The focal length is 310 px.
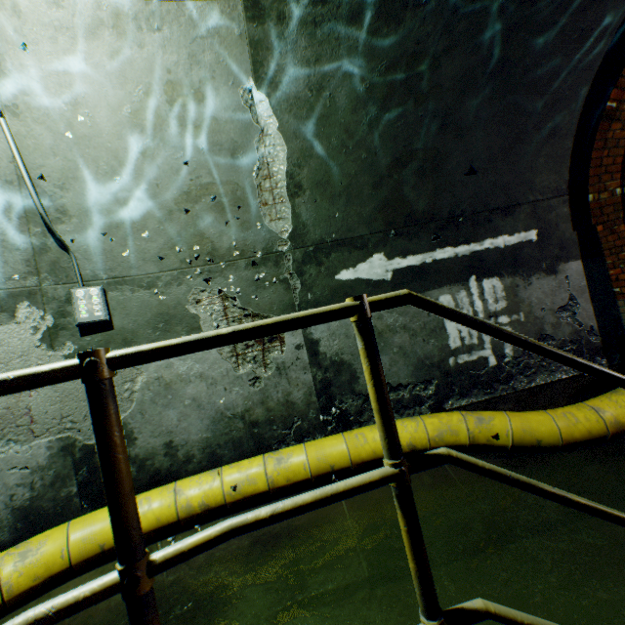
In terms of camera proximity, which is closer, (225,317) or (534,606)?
(534,606)

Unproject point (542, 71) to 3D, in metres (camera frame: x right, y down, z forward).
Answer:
(2.65, -2.78, 3.61)

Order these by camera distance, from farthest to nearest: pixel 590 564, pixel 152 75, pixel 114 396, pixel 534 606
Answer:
pixel 152 75
pixel 590 564
pixel 534 606
pixel 114 396

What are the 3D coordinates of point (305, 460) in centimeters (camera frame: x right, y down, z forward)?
(-8, 167, 353)

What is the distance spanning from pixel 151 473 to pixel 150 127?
3.68m

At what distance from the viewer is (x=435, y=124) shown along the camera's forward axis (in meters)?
3.74

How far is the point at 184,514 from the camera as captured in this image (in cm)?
322

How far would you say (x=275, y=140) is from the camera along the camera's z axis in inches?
136

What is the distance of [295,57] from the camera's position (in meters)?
2.93

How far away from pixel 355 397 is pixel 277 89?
362 centimetres

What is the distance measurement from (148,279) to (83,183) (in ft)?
3.71

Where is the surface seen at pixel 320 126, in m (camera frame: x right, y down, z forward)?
(0.09, -2.07, 3.48)

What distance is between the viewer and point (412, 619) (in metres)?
2.23

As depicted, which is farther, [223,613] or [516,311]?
[516,311]

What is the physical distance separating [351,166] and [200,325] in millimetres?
2687

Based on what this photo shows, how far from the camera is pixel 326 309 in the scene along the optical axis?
922mm

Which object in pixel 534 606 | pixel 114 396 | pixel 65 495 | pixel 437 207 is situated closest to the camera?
pixel 114 396

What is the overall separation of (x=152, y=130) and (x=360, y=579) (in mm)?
4470

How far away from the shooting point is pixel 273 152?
11.6ft

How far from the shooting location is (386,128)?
3.65 m

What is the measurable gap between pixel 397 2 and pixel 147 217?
318 centimetres

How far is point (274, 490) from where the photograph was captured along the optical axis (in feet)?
11.5

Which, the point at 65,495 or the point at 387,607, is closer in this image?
the point at 387,607
